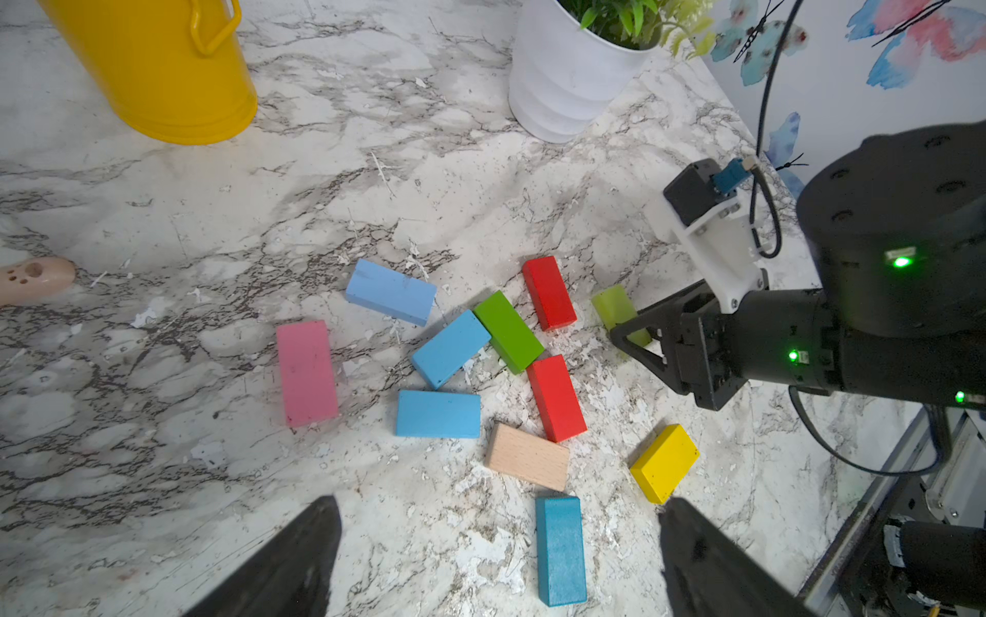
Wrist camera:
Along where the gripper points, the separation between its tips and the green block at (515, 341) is 17.5 centimetres.
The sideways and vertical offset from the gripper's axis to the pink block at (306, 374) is 12.1 centimetres to the left and 4.2 centimetres down.
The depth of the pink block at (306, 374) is 21.9 centimetres.
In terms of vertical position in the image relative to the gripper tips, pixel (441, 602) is further down.
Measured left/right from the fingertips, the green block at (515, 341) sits 1.5 centimetres to the right.
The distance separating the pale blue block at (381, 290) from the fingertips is 19.1 centimetres.
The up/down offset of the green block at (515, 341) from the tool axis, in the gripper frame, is 5.5 centimetres down.
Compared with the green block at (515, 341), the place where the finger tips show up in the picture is lower.
